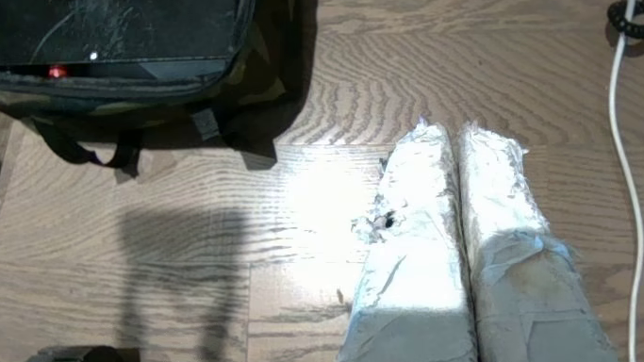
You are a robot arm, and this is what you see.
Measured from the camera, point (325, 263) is 69 cm away.
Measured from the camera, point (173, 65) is 58 cm away.
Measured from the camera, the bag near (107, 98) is 58 cm away.
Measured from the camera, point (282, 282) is 69 cm away.
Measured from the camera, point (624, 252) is 63 cm away.
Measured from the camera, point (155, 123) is 67 cm away.
